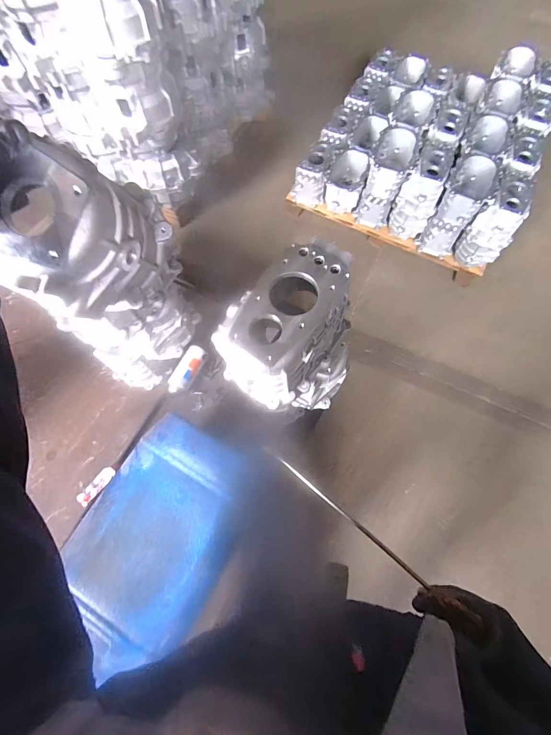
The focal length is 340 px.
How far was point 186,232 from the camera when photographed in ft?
5.410

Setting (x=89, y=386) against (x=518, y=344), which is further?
(x=518, y=344)

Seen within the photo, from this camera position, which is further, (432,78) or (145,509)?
(432,78)

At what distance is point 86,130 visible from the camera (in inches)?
55.57

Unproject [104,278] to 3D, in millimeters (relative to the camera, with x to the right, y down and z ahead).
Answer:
(-194, -101, 387)

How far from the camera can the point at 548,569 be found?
4.621 ft

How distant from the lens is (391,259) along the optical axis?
1635mm

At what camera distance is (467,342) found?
5.640ft

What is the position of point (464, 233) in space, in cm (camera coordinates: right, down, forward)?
(78.5, -55.7, 141.8)

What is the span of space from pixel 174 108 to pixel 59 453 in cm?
130.4

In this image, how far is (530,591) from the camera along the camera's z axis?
1411 millimetres

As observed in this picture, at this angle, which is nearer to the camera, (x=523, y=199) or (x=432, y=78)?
(x=523, y=199)

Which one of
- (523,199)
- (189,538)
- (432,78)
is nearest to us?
(189,538)

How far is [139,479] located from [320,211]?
146.3 centimetres

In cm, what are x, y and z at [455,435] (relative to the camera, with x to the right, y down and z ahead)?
(83.3, 31.4, 158.3)

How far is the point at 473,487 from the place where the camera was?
1.573 m

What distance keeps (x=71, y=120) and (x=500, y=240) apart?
1807mm

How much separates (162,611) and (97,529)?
0.618 ft

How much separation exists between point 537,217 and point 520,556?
180.3cm

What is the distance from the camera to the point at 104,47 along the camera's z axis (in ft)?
3.339

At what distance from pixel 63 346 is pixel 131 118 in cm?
84.6

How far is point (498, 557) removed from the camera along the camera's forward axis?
1497 millimetres

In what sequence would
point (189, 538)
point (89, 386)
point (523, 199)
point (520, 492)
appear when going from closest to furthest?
point (189, 538), point (89, 386), point (523, 199), point (520, 492)
